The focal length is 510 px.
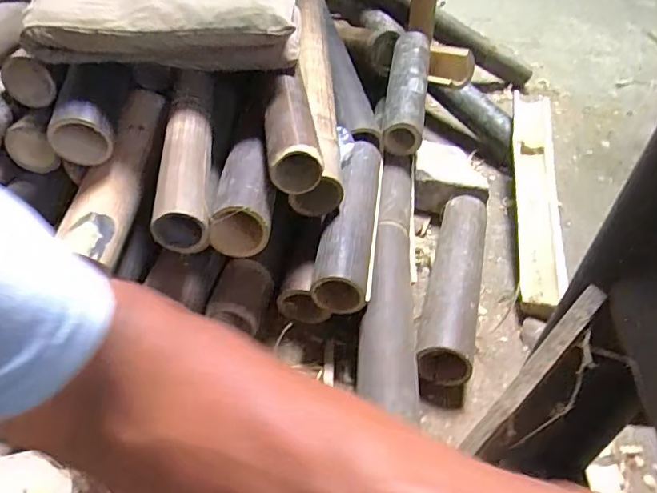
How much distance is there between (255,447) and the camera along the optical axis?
0.191 m

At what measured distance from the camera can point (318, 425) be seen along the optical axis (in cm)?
19.3

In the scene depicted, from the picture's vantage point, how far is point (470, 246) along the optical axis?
656mm

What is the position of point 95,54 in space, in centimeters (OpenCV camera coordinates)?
(-25.2, -20.8, 55.6)

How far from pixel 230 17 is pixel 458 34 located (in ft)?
2.075

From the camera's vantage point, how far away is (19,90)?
654mm

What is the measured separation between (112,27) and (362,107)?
0.384 metres

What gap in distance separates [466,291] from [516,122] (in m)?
0.401

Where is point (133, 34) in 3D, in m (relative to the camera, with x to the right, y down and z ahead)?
(-0.205, -0.222, 0.539)

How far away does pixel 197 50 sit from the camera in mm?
570

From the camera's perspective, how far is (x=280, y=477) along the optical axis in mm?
182

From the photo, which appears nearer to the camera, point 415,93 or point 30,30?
point 30,30

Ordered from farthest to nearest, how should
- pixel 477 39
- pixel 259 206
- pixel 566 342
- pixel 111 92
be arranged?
pixel 477 39 → pixel 111 92 → pixel 259 206 → pixel 566 342

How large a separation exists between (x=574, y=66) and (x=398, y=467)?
1.406 m

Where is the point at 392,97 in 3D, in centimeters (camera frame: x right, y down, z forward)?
(9.8, -23.0, 79.0)

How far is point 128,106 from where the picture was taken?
641 mm

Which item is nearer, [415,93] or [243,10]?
[243,10]

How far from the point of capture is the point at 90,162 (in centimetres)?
59.9

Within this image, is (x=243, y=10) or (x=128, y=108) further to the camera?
(x=128, y=108)

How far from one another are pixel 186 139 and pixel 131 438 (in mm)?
396

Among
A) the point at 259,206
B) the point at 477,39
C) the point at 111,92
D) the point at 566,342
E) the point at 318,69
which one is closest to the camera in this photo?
the point at 566,342

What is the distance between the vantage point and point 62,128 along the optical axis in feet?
1.850

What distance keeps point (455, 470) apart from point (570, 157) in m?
0.953
